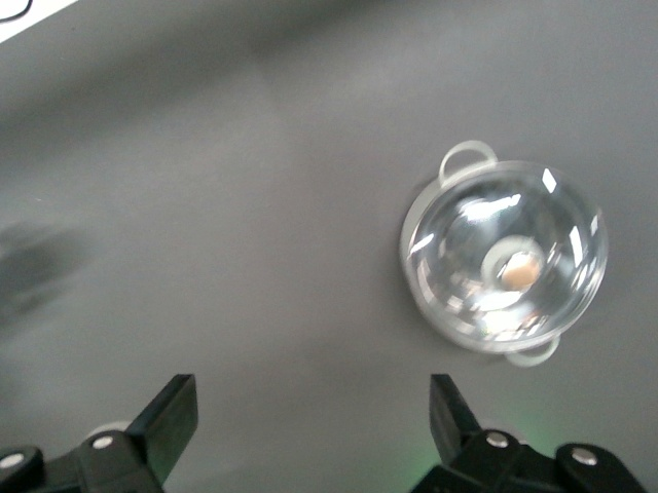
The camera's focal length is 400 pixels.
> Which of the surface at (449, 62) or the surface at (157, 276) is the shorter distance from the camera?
the surface at (449, 62)
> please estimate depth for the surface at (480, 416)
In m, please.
~0.687 m
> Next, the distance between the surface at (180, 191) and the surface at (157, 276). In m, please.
~0.158 m
